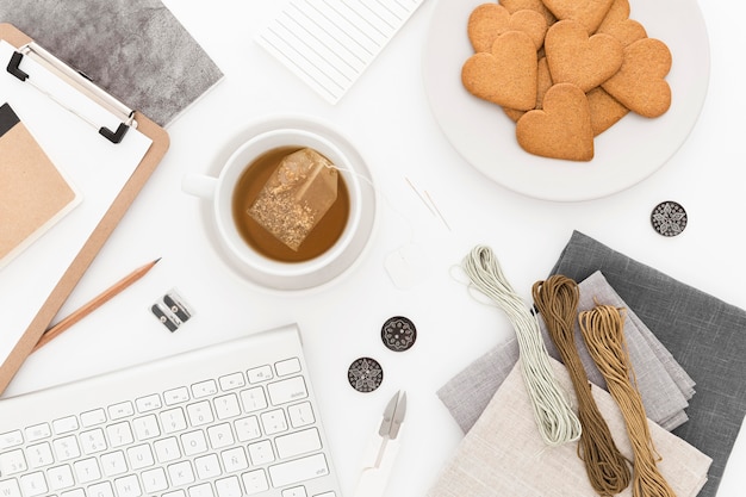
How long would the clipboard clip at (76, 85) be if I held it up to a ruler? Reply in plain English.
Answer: About 0.10 m, I think.
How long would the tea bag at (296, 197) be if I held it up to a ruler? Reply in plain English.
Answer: About 0.06 m, I think.
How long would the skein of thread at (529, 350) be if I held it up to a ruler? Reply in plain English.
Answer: About 0.15 m, I think.
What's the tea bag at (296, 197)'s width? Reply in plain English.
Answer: Best guess: 0.04 m.
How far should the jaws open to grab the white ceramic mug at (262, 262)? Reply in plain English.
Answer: 0.10 m, roughly.
